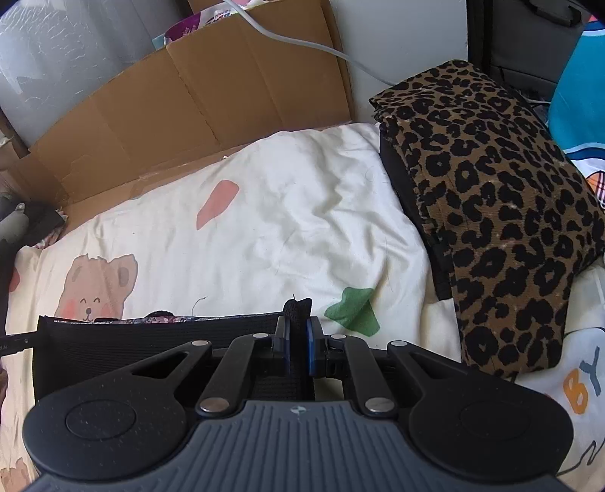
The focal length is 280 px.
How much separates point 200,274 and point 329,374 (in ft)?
0.78

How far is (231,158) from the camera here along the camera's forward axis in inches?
15.81

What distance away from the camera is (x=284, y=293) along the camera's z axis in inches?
10.06

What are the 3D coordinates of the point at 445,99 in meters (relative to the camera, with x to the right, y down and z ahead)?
(0.163, -0.173, 0.247)

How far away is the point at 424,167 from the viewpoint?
0.21 meters

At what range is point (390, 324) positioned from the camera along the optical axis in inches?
8.42

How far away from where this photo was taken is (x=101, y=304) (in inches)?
12.31

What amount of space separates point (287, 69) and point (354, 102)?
112mm

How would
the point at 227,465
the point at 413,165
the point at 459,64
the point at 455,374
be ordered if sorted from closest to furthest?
the point at 227,465
the point at 455,374
the point at 413,165
the point at 459,64

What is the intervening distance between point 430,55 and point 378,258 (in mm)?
315

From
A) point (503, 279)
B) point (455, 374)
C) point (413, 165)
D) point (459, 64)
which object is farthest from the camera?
point (459, 64)

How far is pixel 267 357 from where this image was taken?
9.0 cm

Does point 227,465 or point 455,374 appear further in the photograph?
point 455,374

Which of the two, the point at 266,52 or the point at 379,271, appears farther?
the point at 266,52

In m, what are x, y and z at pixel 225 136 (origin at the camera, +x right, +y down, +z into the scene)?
(-0.125, -0.201, 0.435)

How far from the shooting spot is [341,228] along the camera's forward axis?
0.28m

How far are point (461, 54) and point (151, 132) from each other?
1.767 ft

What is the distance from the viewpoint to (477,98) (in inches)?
9.14

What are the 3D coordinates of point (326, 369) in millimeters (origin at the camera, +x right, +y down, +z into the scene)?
(9, 40, 92)

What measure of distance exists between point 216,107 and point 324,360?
425 mm

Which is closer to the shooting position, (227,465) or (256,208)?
(227,465)

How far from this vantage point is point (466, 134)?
202 millimetres

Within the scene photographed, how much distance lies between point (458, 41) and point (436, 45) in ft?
0.14
